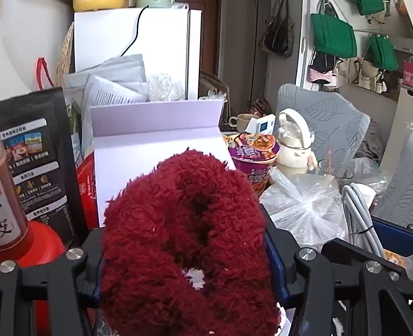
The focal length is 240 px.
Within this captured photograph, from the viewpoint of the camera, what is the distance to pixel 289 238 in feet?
0.302

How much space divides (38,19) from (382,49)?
8.552ft

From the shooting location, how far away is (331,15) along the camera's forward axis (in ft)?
4.957

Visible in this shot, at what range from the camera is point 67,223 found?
0.928ft

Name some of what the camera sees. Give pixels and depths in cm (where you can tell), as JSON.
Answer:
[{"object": "red bottle", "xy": [41, 251], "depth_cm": 17.7}, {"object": "open lilac box", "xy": [150, 149], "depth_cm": 37.9}, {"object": "fluffy dark red scrunchie", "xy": [189, 267]}, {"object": "black pouch", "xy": [33, 153], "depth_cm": 22.9}]

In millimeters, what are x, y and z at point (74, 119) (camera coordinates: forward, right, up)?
(485, -302, 106)

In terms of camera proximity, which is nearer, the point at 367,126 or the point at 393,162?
the point at 367,126

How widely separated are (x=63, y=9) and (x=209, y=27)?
3193 millimetres

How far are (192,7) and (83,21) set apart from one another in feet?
10.469

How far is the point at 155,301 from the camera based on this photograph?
6.5cm

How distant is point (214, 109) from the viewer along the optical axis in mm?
414

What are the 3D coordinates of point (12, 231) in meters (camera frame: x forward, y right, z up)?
(0.150, -0.161, -0.060)

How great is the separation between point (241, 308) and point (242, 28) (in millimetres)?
3468

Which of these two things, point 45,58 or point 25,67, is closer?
point 25,67

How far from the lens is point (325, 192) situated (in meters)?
0.366

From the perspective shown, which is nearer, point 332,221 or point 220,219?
point 220,219

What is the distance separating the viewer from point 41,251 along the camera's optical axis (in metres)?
0.177

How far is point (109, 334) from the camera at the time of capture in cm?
24.3
